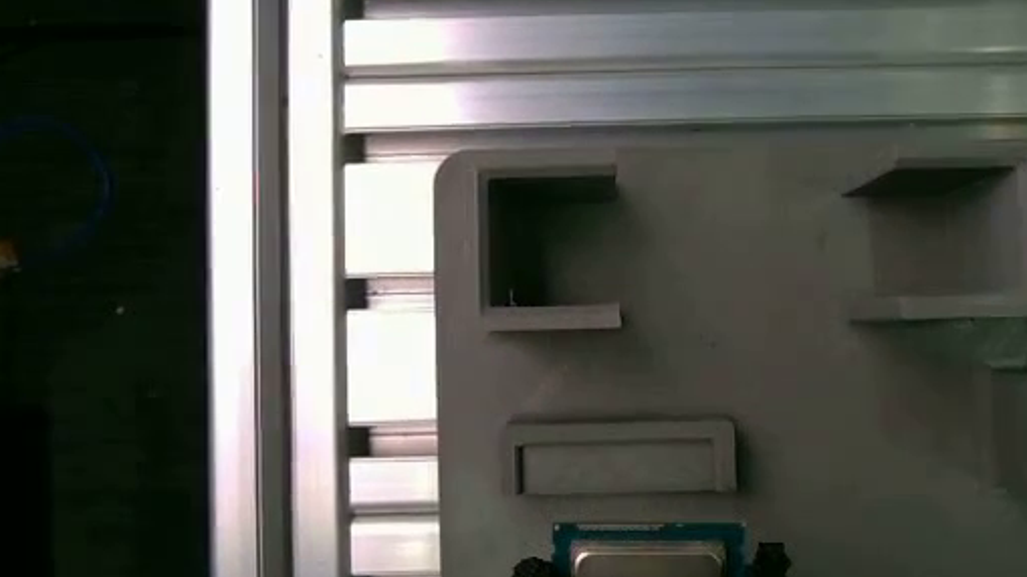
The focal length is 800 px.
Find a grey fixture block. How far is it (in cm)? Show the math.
Location: (636, 454)
Opposite edges: (507, 459), (735, 456)
Apparent size = sqrt((735 - 507)^2 + (459 - 456)^2) = 228 px
Physical size: about 5.7 cm
Distance from the camera = focal length * physical size / apparent size = 800 * 5.7 / 228 = 20.0 cm
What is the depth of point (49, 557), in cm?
104.9
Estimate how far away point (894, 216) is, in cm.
21.2
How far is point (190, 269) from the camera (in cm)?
106.4
